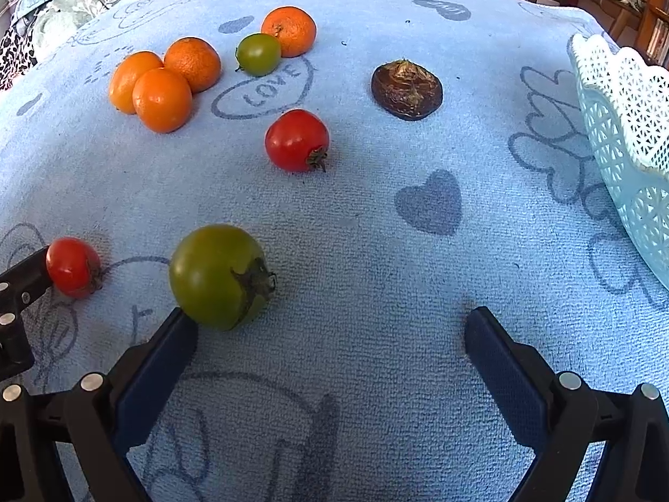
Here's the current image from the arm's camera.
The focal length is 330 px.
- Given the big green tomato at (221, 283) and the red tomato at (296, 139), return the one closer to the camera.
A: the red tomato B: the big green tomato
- B
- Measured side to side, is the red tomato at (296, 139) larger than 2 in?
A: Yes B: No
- B
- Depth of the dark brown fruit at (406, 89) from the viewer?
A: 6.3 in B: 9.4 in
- A
